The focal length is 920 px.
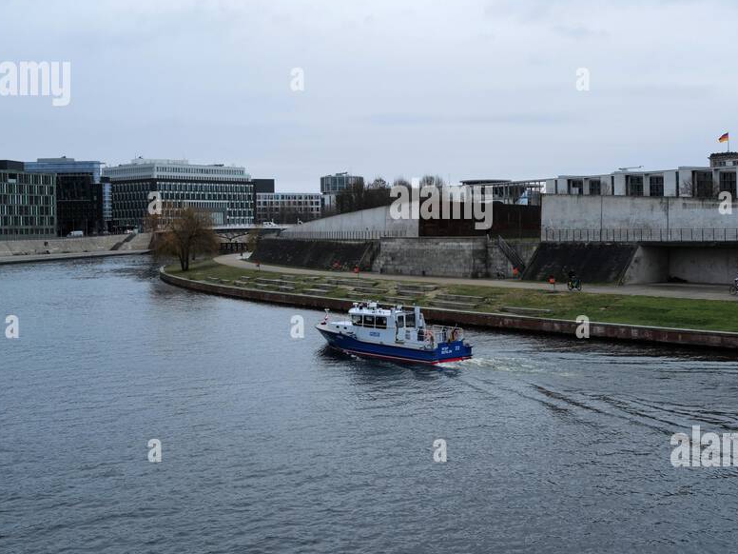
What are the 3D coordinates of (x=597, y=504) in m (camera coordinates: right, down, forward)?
(6.26, 6.21, 24.84)

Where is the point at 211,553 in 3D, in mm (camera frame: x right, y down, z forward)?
(-3725, 6594, 22477)

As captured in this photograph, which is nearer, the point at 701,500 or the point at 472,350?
the point at 701,500

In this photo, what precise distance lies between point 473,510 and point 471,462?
14.9 ft

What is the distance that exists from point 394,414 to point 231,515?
1282 centimetres

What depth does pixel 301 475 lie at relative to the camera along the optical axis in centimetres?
2817

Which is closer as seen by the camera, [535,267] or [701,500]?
[701,500]

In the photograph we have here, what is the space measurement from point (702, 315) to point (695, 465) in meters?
27.1

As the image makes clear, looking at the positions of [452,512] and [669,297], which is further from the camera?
[669,297]

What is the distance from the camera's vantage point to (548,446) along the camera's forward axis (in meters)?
30.5

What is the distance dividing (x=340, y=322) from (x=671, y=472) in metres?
29.9

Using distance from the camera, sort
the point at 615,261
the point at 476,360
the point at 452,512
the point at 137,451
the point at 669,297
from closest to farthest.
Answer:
the point at 452,512 → the point at 137,451 → the point at 476,360 → the point at 669,297 → the point at 615,261

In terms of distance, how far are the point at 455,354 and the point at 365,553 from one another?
25128mm

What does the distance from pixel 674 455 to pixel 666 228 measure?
45.0 metres

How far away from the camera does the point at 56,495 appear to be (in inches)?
1063

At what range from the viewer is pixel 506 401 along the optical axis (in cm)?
3772

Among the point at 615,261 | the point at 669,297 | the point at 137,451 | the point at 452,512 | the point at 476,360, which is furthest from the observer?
the point at 615,261

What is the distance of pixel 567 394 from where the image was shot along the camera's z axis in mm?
37700

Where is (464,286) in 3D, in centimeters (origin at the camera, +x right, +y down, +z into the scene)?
(773, 81, 7349)

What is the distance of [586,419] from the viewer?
3362cm

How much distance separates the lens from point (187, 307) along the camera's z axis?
7838 cm

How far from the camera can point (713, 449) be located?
28.8 metres

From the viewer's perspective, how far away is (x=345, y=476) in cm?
2799
